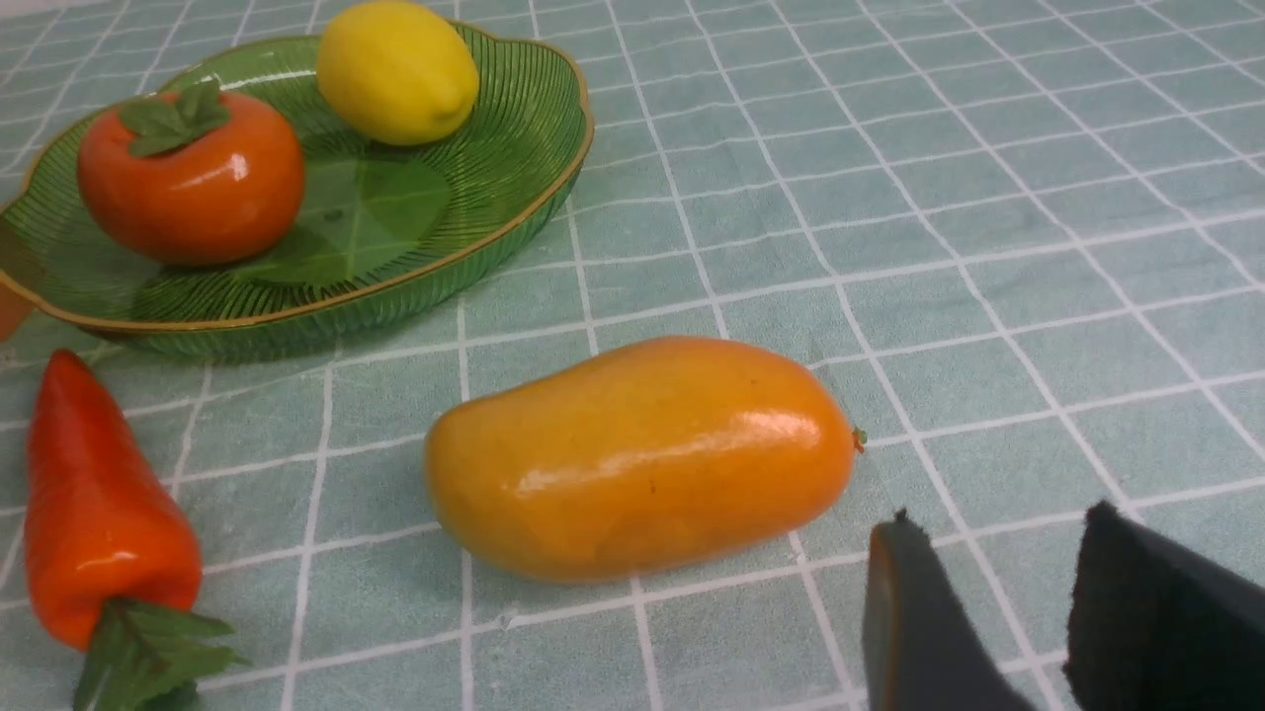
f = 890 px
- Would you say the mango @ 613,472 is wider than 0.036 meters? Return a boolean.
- true
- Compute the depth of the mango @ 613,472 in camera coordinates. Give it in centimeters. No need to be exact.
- It's roughly 23 centimeters from the lens.
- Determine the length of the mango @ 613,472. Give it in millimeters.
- I make the mango @ 613,472 about 112 millimeters.
